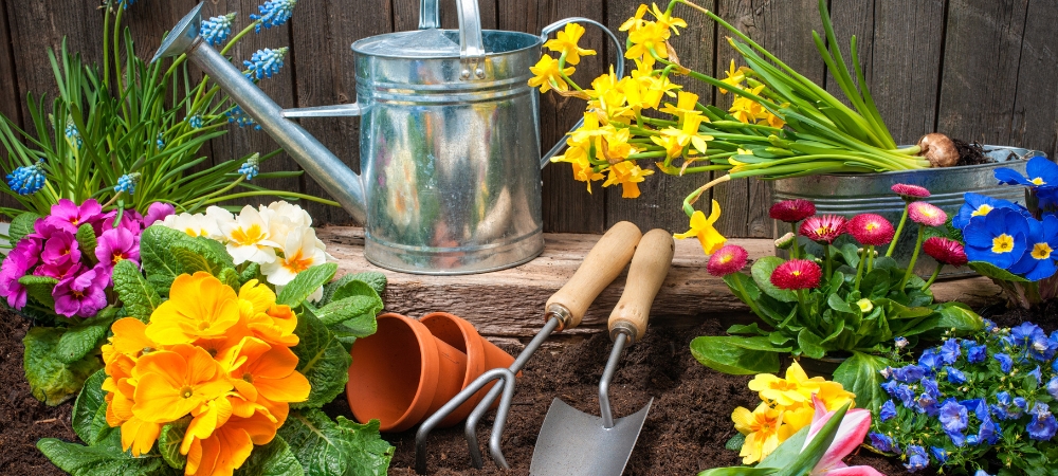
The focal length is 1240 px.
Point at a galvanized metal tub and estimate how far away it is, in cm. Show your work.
Location: (892, 205)
Opposite edges: (773, 201), (1044, 154)
Apparent size = sqrt((1044 - 773)^2 + (201 - 154)^2) = 275 px
True size ≈ 27.1 cm
Depth = focal length * true size / apparent size = 1240 * 27.1 / 275 = 122.2 cm
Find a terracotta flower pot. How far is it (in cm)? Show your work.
Location: (402, 373)
Opposite edges: (349, 403), (454, 347)
Apparent size = sqrt((454 - 349)^2 + (403 - 347)^2) = 119 px
True size ≈ 11.9 cm
Depth = focal length * true size / apparent size = 1240 * 11.9 / 119 = 124.0 cm
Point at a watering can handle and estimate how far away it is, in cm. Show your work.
Location: (617, 70)
Opposite edges: (543, 167), (587, 19)
Apparent size = sqrt((587 - 543)^2 + (167 - 19)^2) = 154 px
True size ≈ 17.1 cm
Depth = focal length * true size / apparent size = 1240 * 17.1 / 154 = 137.7 cm
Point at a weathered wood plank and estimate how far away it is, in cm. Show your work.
Location: (551, 274)
Opposite edges: (340, 274), (996, 290)
Apparent size = sqrt((996 - 340)^2 + (290 - 274)^2) = 656 px
True size ≈ 71.3 cm
Depth = focal length * true size / apparent size = 1240 * 71.3 / 656 = 134.8 cm
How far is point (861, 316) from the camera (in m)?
1.107
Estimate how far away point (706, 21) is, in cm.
142.3
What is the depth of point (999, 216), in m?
1.112
